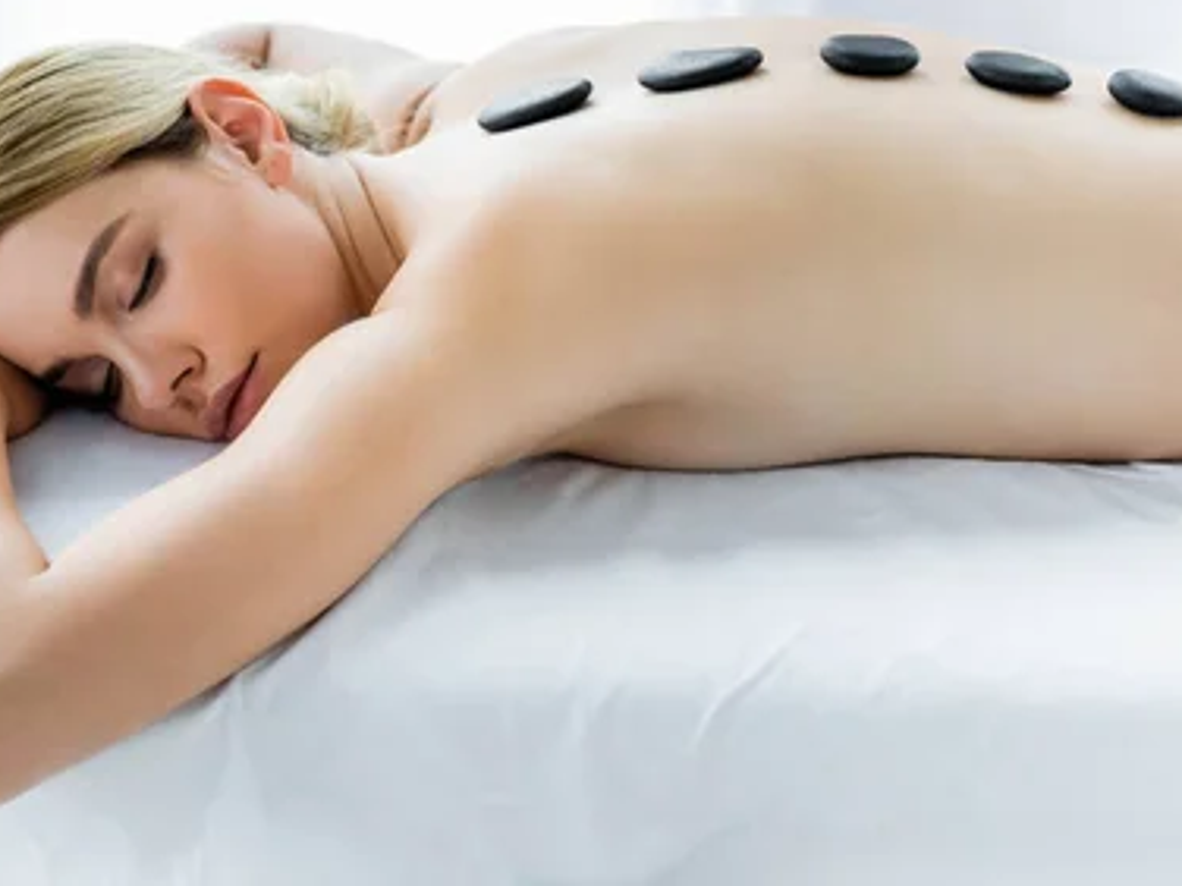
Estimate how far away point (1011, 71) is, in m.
1.409
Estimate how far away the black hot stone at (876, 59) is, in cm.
140.3
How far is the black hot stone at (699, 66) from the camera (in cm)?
139.2
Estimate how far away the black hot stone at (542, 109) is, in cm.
139.9
